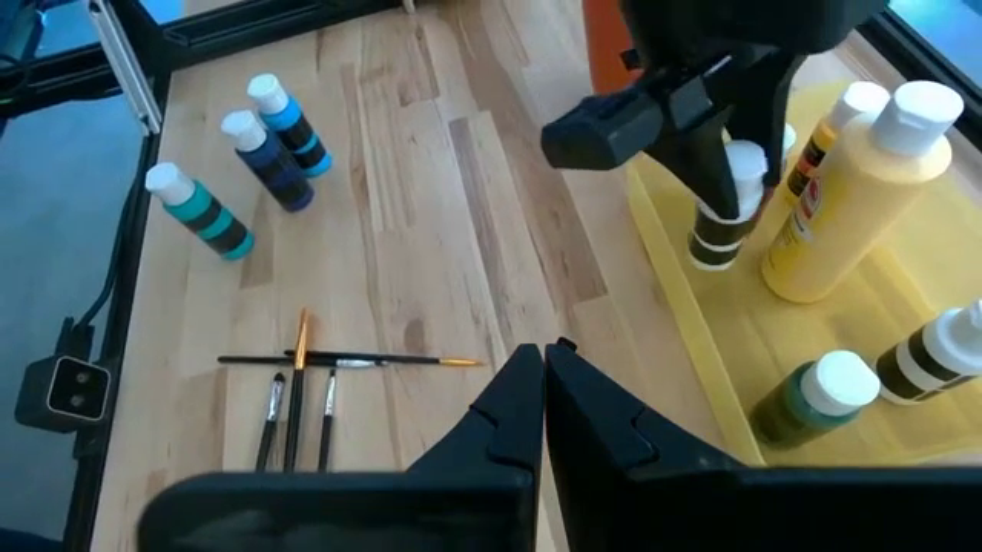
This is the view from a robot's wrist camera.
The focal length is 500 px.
With the gripper camera view in mind, would the white cap near 840,382 be narrower than 7.2 cm? Answer yes or no.
Answer: Yes.
To get the yellow tray near 755,335 onto the yellow bottle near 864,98, is the required image direction down or up?
Answer: up
can you tell me if the white cap near 840,382 is down or up from the yellow bottle in the picture?
Answer: down
So to get the yellow tray near 755,335 to the white cap near 840,382, are we moving it closer to the camera or farther from the camera?
Answer: closer
